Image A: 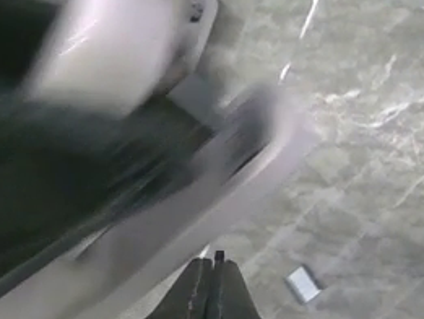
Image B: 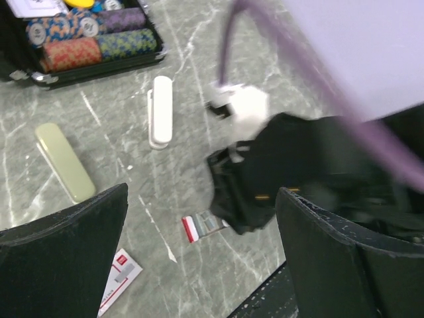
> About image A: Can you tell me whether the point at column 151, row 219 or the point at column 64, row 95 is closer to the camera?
the point at column 64, row 95
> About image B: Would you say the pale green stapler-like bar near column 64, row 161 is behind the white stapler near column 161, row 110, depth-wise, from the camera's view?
nope
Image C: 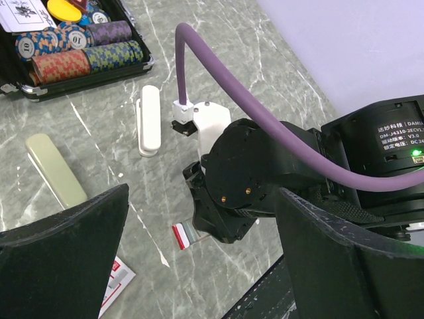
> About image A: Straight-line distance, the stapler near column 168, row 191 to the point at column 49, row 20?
0.045 meters
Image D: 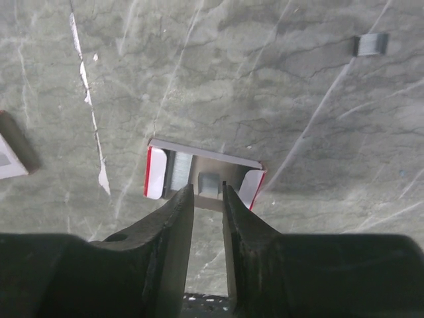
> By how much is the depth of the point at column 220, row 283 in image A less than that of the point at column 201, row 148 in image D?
0.032 meters
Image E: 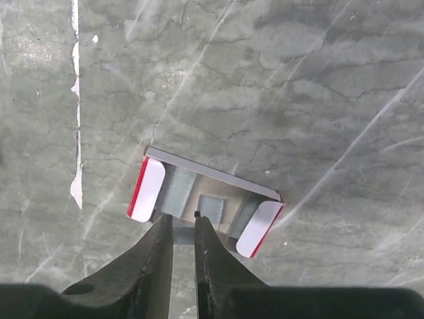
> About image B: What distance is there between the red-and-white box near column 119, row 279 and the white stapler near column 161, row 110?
0.233 meters
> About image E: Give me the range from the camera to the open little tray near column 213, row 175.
0.173 meters
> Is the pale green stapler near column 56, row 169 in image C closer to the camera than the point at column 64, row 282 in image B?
nope
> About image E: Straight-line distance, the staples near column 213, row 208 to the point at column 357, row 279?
0.090 meters
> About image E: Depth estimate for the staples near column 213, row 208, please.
0.182 meters
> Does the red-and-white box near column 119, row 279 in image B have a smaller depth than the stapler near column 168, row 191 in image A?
nope
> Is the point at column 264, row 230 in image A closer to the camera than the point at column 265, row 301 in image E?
nope
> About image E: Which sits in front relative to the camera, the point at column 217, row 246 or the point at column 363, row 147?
the point at column 217, row 246
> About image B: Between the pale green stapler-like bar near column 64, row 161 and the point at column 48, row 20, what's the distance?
0.215 meters
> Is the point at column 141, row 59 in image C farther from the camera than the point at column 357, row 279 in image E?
yep
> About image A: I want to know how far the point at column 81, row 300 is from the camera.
0.149 meters
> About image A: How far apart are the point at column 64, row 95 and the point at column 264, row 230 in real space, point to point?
0.230 meters
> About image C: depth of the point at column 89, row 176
0.368 meters
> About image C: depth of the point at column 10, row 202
0.317 meters
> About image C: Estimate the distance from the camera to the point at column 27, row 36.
0.371 meters
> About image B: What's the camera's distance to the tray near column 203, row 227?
0.393 meters
